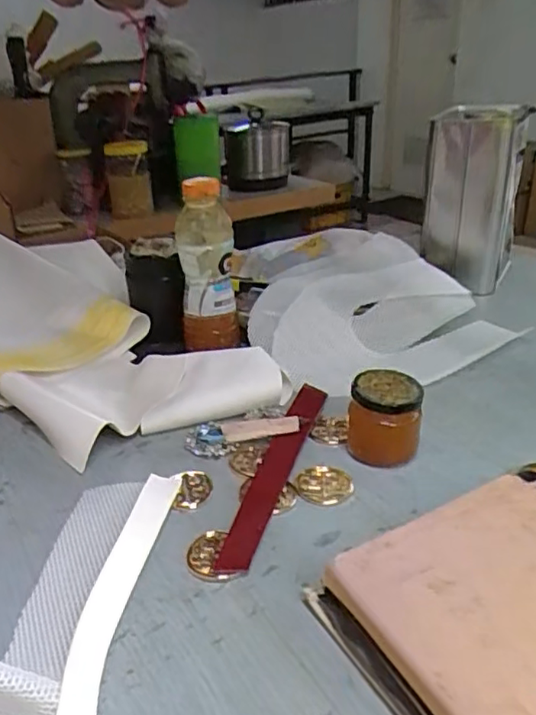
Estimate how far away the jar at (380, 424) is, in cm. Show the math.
Edges: (385, 368), (385, 468)
Physical size ≈ 8.7 cm
Apparent size = 468 - 368 = 100 px
Focal length ≈ 610 px
Distance = focal length × physical size / apparent size = 610 × 8.7 / 100 = 53.1 cm
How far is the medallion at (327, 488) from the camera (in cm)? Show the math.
Edges: (292, 484), (353, 484)
Physical size ≈ 5.1 cm
Apparent size = 353 - 292 = 61 px
Distance = focal length × physical size / apparent size = 610 × 5.1 / 61 = 51.0 cm
